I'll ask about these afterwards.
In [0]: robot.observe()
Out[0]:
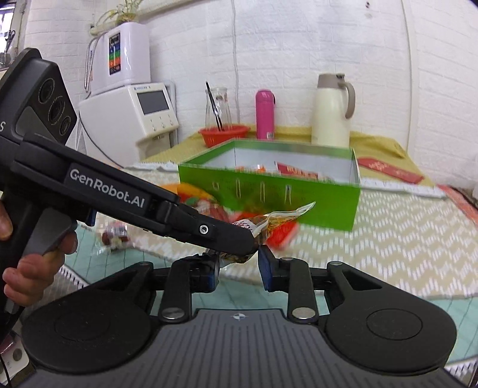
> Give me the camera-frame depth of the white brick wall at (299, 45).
64.2 cm
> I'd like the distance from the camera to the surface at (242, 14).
64.8 cm
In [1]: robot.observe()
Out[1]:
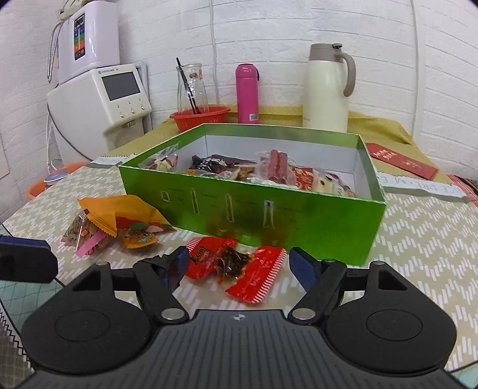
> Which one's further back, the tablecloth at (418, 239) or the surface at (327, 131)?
the surface at (327, 131)
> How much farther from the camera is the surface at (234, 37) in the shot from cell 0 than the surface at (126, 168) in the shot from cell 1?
47.3 cm
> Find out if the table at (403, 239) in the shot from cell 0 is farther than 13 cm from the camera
yes
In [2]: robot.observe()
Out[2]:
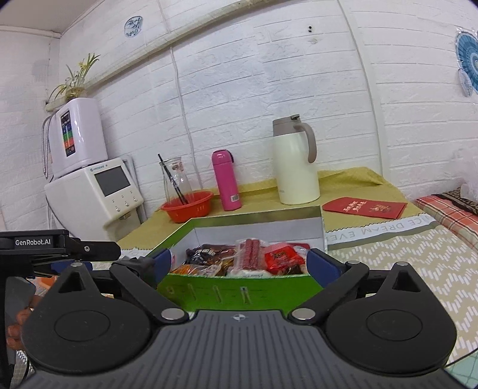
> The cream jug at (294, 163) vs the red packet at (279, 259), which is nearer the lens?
the red packet
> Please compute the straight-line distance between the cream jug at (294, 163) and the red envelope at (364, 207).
23.3 cm
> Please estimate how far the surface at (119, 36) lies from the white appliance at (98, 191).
72.3 cm
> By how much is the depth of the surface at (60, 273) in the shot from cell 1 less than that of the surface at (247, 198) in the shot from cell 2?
61.0 cm
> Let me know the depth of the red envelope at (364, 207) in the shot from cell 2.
48.3 cm
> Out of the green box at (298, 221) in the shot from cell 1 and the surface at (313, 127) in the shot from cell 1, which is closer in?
the green box at (298, 221) in the shot from cell 1
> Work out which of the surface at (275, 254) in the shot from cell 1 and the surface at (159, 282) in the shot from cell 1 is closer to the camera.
the surface at (159, 282) in the shot from cell 1
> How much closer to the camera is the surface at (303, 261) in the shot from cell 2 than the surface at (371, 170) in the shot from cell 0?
20.8 cm
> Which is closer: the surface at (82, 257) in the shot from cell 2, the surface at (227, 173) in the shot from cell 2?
the surface at (82, 257) in the shot from cell 2
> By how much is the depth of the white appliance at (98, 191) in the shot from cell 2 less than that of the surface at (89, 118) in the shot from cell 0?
12.8 cm
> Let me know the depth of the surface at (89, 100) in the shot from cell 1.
57.0 cm
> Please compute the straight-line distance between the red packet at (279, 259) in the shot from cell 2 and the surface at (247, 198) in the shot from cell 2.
51.1 cm
